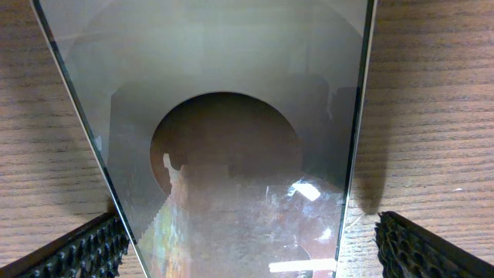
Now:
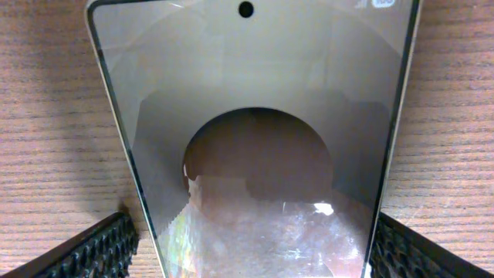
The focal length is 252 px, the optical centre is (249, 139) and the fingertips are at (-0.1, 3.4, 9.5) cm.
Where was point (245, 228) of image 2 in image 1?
[220, 214]
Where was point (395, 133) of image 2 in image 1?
[360, 117]
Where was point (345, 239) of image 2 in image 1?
[318, 220]
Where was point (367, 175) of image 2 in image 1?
[333, 157]
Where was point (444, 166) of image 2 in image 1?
[405, 147]
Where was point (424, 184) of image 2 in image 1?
[387, 165]
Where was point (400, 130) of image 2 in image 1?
[364, 113]
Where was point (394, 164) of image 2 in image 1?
[360, 146]
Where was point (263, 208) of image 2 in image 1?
[237, 193]
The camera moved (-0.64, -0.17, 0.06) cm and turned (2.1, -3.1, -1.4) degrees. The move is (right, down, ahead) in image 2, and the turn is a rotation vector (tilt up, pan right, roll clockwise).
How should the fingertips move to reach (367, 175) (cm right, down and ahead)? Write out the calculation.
In image 1: (333, 157)
Lens distortion: small
With the camera's turn undone = (333, 157) rotated by (-2.1, 3.1, 1.4) degrees = (348, 169)
Shift in x = 348 - 367 = -19 px
Pixels from centre = 348 - 249 = 99 px
Depth = (focal length * move right - pixels from centre * move ahead) / shift = (252 * (-0.64) - 99 * 0.06) / (-19) = (-161.28 - 5.94) / (-19) = -167.22 / (-19) = 8.8 cm
Right of the camera = (x - centre x) * depth / focal length = (367 - 249) * 8.8 / 252 = 4.1 cm
Down from the camera = (y - centre y) * depth / focal length = (175 - 139) * 8.8 / 252 = 1.3 cm
From the fingertips = (right, down, depth) - fingertips = (4.1, 1.3, 8.8) - (-0.1, 3.4, 9.5) = (4.2, -2.1, -0.7) cm
Is that point where the fingertips would close? no
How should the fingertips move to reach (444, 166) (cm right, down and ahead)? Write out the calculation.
In image 1: (405, 147)
Lens distortion: small
With the camera's turn undone = (405, 147) rotated by (-2.1, 3.1, 1.4) degrees = (425, 161)
Shift in x = 425 - 444 = -19 px
Pixels from centre = 425 - 249 = 176 px
Depth = (focal length * move right - pixels from centre * move ahead) / shift = (252 * (-0.64) - 176 * 0.06) / (-19) = (-161.28 - 10.56) / (-19) = -171.84 / (-19) = 9.0 cm
Right of the camera = (x - centre x) * depth / focal length = (444 - 249) * 9.0 / 252 = 7.0 cm
Down from the camera = (y - centre y) * depth / focal length = (166 - 139) * 9.0 / 252 = 1.0 cm
From the fingertips = (right, down, depth) - fingertips = (7.0, 1.0, 9.0) - (-0.1, 3.4, 9.5) = (7.1, -2.4, -0.5) cm
Is that point where the fingertips would close? no
